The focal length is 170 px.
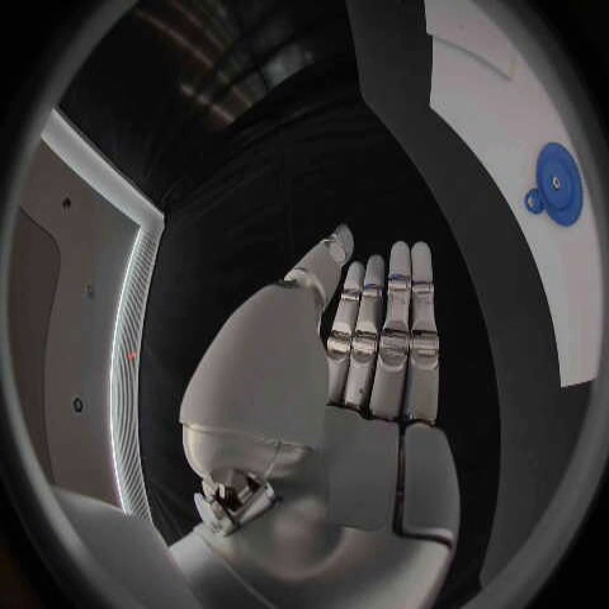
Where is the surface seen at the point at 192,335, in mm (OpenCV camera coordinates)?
(-654, 136, 843)

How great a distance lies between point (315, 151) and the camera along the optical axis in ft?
2.681

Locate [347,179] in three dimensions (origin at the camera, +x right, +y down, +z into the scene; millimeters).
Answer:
(184, -482, 737)

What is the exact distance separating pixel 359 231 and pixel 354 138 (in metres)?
0.495

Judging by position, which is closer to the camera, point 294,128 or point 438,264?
point 438,264

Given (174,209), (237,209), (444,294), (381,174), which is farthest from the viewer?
(174,209)

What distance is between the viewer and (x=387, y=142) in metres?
0.715

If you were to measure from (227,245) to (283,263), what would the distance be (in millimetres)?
369

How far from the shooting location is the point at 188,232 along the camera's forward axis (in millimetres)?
1014

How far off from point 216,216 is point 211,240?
137 millimetres

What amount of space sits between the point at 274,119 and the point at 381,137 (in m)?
0.722

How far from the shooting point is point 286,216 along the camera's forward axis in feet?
2.591

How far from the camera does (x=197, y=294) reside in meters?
0.879

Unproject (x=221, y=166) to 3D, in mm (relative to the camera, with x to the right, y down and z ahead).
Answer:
(-648, -825, 1041)

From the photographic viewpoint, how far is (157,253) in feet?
3.712

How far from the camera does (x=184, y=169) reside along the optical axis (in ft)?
3.442

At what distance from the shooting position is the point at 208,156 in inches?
41.31

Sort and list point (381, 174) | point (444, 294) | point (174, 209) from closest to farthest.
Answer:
point (444, 294)
point (381, 174)
point (174, 209)

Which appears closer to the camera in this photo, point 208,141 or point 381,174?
point 381,174

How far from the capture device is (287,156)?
864mm

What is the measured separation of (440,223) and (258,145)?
113.6 cm

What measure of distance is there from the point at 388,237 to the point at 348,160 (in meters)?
0.407

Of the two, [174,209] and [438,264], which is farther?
[174,209]
